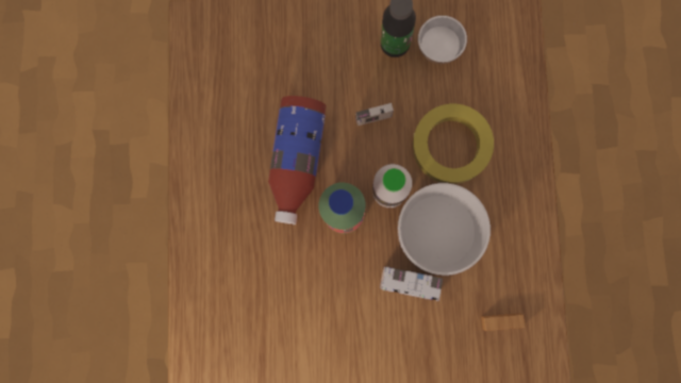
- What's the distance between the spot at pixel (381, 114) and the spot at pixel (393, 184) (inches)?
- around 5 inches
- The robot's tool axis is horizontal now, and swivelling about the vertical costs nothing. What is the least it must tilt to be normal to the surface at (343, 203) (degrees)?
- around 90°
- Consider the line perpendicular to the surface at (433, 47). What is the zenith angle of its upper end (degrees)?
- around 0°
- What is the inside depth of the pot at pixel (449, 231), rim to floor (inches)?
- around 2 inches
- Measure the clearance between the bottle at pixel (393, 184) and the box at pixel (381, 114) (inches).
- around 3 inches
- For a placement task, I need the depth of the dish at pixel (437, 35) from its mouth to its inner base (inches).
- around 1 inch
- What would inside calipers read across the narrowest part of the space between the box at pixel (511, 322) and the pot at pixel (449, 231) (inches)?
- around 3 inches
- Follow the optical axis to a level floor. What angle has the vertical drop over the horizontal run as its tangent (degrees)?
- around 83°
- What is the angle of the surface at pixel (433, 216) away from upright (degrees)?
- around 90°
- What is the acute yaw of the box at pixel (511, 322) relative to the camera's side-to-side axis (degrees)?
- around 5°
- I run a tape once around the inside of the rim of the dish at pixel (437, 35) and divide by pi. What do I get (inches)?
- around 3 inches
